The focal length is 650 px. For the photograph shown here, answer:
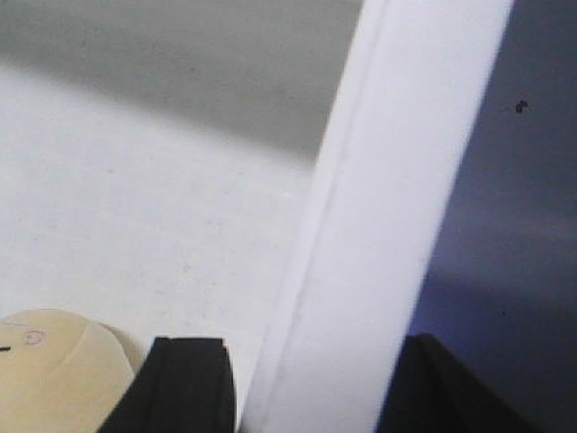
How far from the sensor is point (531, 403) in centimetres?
107.3

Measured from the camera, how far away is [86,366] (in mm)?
280

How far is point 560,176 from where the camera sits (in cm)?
108.3

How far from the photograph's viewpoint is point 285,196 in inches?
12.12

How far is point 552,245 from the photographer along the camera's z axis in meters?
1.053

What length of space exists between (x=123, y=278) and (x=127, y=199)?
0.039 meters

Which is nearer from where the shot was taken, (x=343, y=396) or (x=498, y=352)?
(x=343, y=396)

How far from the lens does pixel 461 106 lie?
9.0 cm

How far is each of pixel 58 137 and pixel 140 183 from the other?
1.94 inches

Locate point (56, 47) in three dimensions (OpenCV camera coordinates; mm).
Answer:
(-115, -84, 326)

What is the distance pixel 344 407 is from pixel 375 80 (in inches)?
1.78

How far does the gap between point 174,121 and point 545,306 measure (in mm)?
897

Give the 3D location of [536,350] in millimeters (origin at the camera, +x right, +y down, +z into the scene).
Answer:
(403, 217, 1072)

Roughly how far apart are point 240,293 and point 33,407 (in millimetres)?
99

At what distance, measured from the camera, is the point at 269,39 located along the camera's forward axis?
0.305 m

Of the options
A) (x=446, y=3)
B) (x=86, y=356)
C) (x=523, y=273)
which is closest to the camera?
(x=446, y=3)

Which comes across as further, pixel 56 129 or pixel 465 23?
pixel 56 129

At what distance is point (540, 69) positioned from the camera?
111.7cm

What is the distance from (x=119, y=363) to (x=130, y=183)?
0.088m

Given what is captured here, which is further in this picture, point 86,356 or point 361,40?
point 86,356

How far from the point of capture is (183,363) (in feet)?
0.329

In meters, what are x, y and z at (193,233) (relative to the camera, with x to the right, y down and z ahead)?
(-0.046, 0.008, 0.316)

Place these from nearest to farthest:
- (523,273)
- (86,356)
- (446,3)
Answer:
(446,3), (86,356), (523,273)
